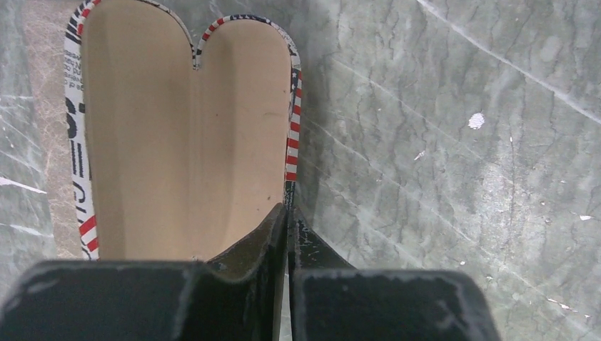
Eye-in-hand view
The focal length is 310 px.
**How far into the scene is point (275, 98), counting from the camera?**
0.157 m

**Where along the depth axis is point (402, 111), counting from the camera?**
0.154 m

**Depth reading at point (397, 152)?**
0.160 m

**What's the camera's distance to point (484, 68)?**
0.141 m

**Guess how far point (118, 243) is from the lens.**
0.146 m

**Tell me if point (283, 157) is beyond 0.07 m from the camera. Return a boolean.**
true

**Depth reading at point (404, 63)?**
0.149 m

